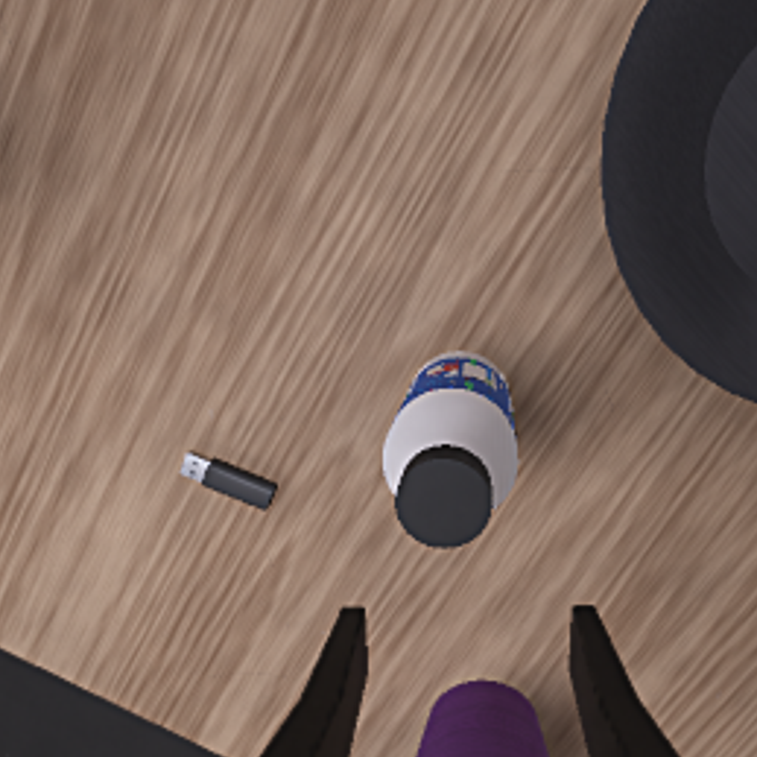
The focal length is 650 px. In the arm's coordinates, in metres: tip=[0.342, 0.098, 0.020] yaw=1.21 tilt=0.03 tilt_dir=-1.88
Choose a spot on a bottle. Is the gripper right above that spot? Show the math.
Bottle: pixel (451, 439)
Spot straight below the gripper: (476, 482)
Gap right in the picture ≈ -0.008 m
Gap up in the picture ≈ 0.008 m
Picture right, in the arm's axes = (cos(yaw), sin(yaw)) = (cos(1.21), sin(1.21)) = (0.353, 0.936)
Picture up, in the arm's axes = (-sin(yaw), cos(yaw)) = (-0.936, 0.353)
Move = gap right × picture right + gap up × picture up = -0.008 × (0.353, 0.936) + 0.008 × (-0.936, 0.353) = (-0.010, -0.005) m
Goal = tip + move = (0.342, 0.098) + (-0.010, -0.005) = (0.332, 0.093) m
Distance to move = √((-0.010)² + (-0.005)²) = 0.011 m
Lined up (within 0.02 m)? 0.011 < 0.02, so yes
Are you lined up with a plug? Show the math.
Plug: pixel (229, 480)
Spot straight below the gripper: (476, 482)
Gap right in the picture ≈ -0.124 m
Gap up in the picture ≈ -0.047 m
Picture right, in the arm's axes = (cos(yaw), sin(yaw)) = (cos(1.21), sin(1.21)) = (0.353, 0.936)
Picture up, in the arm's axes = (-sin(yaw), cos(yaw)) = (-0.936, 0.353)
Move = gap right × picture right + gap up × picture up = -0.124 × (0.353, 0.936) + (-0.047) × (-0.936, 0.353) = (0.000, -0.133) m
Goal = tip + move = (0.342, 0.098) + (0.000, -0.133) = (0.342, -0.035) m
Distance to move = √(0.000² + (-0.133)²) = 0.133 m
Lined up (within 0.02 m)? 0.133 ≥ 0.02, so no
